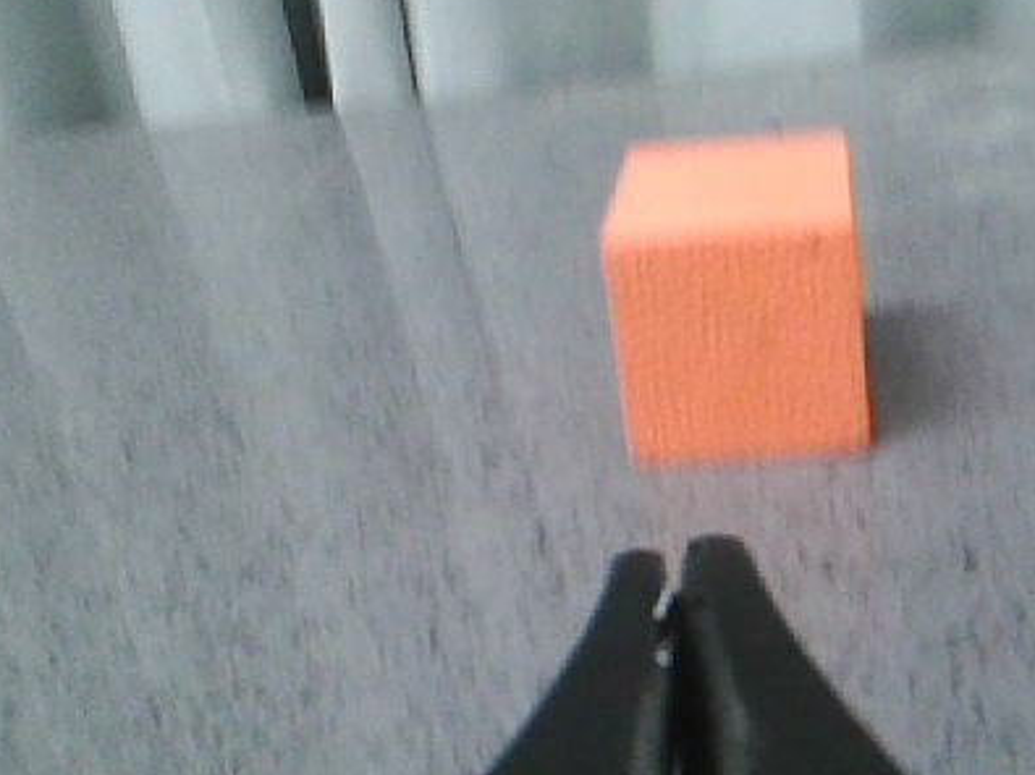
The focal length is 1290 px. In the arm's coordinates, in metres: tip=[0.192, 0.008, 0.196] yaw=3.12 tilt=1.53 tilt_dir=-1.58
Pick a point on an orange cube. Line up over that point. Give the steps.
Orange cube: pixel (740, 302)
Spot straight below the gripper: below the picture
Offset right in the picture ≈ 0.005 m
Offset up in the picture ≈ 0.181 m
Picture right, in the arm's axes = (cos(yaw), sin(yaw)) = (cos(3.12), sin(3.12)) = (-1.000, 0.022)
Picture up, in the arm's axes = (-sin(yaw), cos(yaw)) = (-0.022, -1.000)
Move = offset right × picture right + offset up × picture up = 0.005 × (-1.000, 0.022) + 0.181 × (-0.022, -1.000) = (-0.009, -0.181) m
Target = tip + move = (0.192, 0.008) + (-0.009, -0.181) = (0.183, -0.173) m
Length of the move = √((-0.009)² + (-0.181)²) = 0.181 m
Lined up already (within 0.02 m)? 0.181 ≥ 0.02, so no
